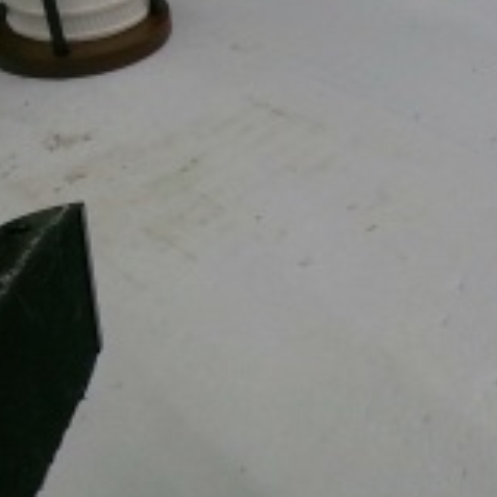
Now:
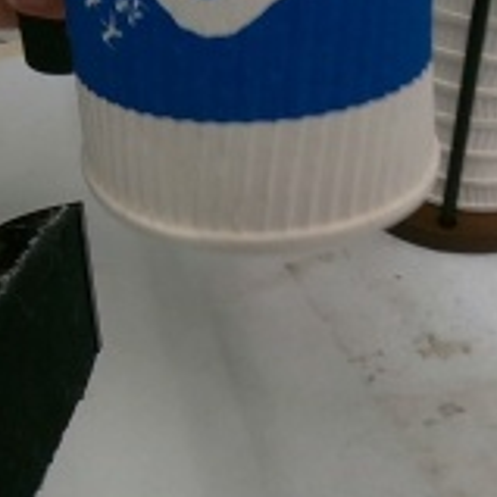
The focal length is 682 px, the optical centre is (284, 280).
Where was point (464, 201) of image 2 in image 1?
[70, 33]
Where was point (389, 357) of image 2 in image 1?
[21, 157]
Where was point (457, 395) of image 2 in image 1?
[80, 167]
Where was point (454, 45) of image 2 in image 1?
out of view
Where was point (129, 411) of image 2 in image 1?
out of view
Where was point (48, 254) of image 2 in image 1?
on the gripper
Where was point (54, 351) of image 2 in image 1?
on the gripper
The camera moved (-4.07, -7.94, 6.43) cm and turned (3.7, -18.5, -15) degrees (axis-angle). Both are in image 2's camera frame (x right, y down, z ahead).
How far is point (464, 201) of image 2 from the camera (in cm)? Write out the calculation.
Match in image 1: (70, 33)
Lens distortion: small
Corrected for the turn = (70, 33) rotated by (-3.7, 18.5, 15) degrees = (358, 72)
Disparity in y = 72 - 201 = -129 px
Pixels from centre = 72 - 280 = -208 px
Depth = (focal length × move down - pixels from centre × move ahead) / disparity = (682 × (-7.94) - (-208) × 6.43) / (-129) = (-5415.08 - (-1337.44)) / (-129) = -4077.64 / (-129) = 31.6 cm
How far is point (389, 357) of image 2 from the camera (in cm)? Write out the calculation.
Match in image 1: (21, 157)
Lens distortion: small
Corrected for the turn = (21, 157) rotated by (-3.7, 18.5, 15) degrees = (284, 176)
Disparity in y = 176 - 357 = -181 px
Pixels from centre = 176 - 280 = -104 px
Depth = (focal length × move down - pixels from centre × move ahead) / disparity = (682 × (-7.94) - (-104) × 6.43) / (-181) = (-5415.08 - (-668.72)) / (-181) = -4746.36 / (-181) = 26.2 cm
